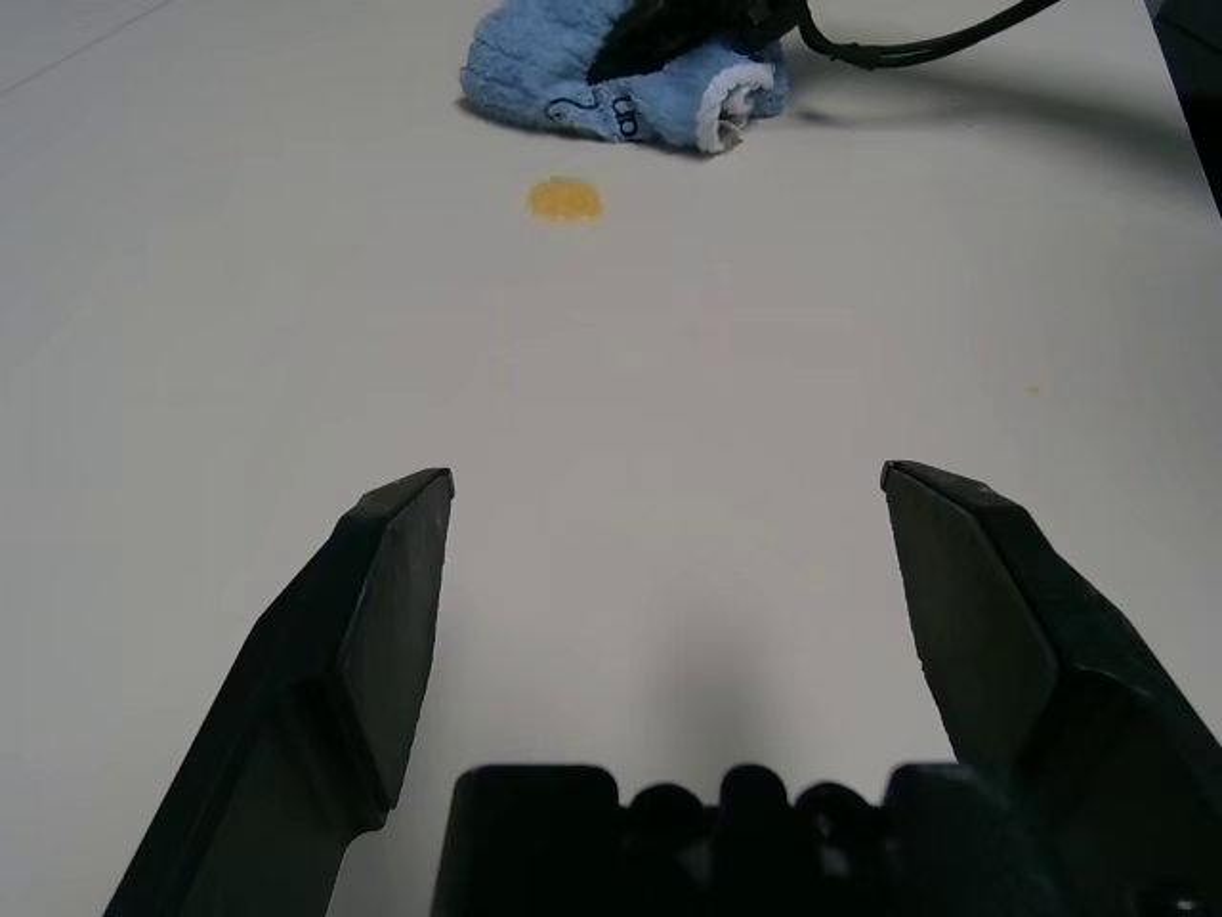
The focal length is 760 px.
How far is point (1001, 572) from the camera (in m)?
0.09
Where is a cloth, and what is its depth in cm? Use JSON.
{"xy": [537, 46], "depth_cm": 39.2}
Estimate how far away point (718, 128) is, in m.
0.39
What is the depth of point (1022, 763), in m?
0.08
